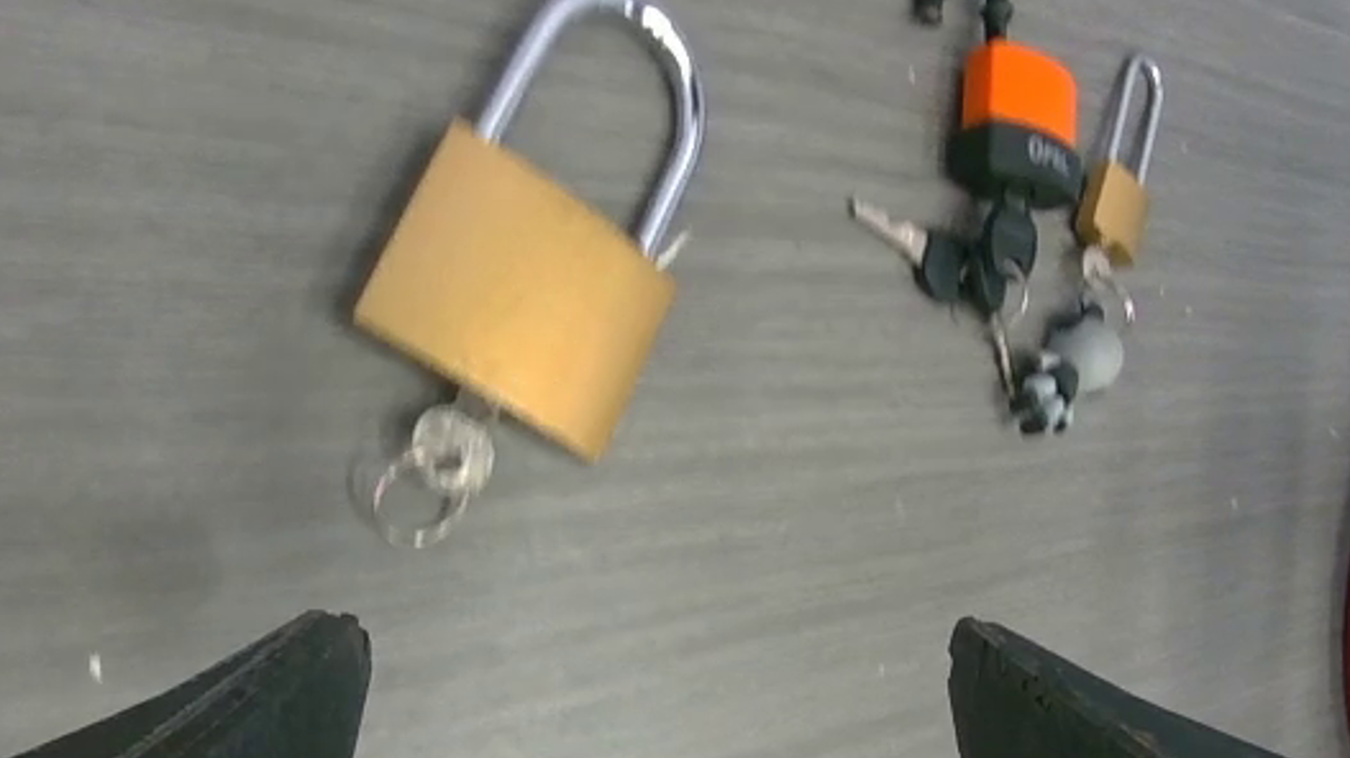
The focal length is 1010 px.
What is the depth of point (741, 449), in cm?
28.2
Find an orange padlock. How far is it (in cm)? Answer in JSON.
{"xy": [508, 288], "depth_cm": 21.9}
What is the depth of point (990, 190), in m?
0.318
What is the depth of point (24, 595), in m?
0.189
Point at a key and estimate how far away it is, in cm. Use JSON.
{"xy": [936, 252], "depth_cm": 31.2}
